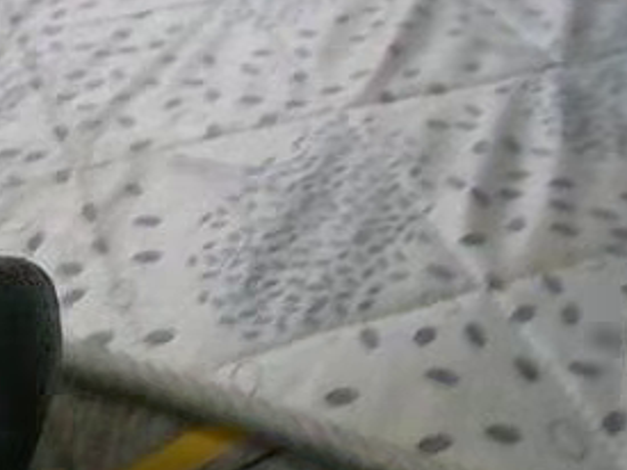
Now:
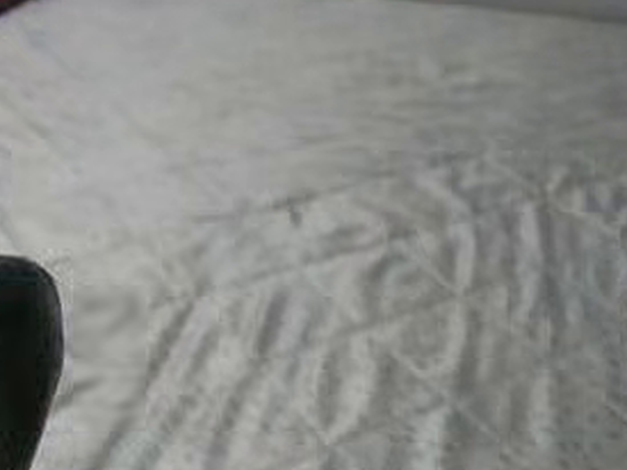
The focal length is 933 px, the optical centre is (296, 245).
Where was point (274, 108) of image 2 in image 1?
out of view
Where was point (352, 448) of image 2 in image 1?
out of view
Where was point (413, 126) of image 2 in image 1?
out of view
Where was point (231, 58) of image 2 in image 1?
out of view
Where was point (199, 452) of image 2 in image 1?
out of view
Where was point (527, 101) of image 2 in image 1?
out of view
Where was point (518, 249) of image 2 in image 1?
out of view
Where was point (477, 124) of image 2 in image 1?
out of view
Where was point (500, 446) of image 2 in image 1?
out of view
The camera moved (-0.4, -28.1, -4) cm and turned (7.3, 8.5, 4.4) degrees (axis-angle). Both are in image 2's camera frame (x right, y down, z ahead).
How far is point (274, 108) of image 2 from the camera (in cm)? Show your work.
Same point in image 1: out of view, so can't triangulate
Depth by eye: about 102.1 cm
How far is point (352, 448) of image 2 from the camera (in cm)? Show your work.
Same point in image 1: out of view, so can't triangulate
Depth by eye: about 60.4 cm
